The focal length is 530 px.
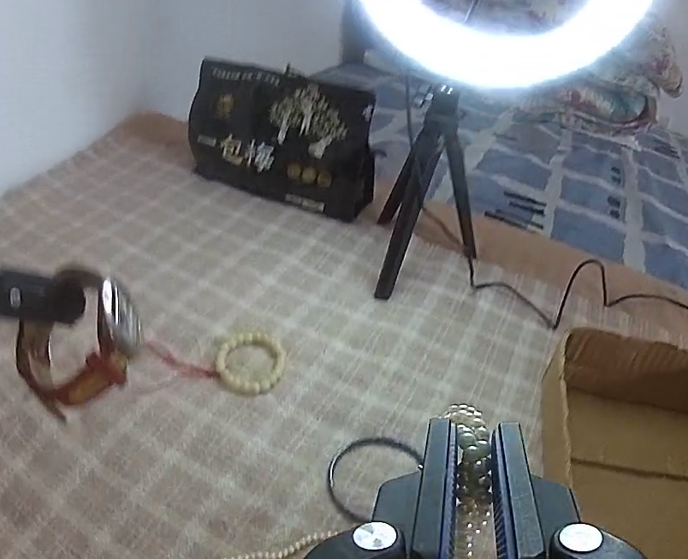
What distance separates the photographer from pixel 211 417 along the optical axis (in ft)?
1.20

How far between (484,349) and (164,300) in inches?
11.43

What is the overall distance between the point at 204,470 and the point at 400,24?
0.38 metres

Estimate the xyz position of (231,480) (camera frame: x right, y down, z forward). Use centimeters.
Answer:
(-7.8, 12.9, 32.4)

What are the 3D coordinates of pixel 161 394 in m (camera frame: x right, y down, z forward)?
(-0.141, 0.083, 0.375)

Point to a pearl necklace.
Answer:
(471, 462)

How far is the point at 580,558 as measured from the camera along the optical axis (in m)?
0.06

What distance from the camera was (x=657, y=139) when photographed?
3.925ft

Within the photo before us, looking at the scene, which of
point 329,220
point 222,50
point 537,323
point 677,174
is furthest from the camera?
point 677,174

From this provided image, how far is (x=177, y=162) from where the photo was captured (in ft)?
2.21

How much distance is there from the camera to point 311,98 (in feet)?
1.82

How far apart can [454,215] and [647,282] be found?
254 mm

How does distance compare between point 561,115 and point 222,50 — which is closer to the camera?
point 222,50

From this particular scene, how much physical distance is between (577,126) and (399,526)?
118.8 cm

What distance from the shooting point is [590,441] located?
1.182ft

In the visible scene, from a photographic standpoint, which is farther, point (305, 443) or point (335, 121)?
point (335, 121)

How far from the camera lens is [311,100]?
0.55 meters

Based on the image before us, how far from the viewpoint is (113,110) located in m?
0.70
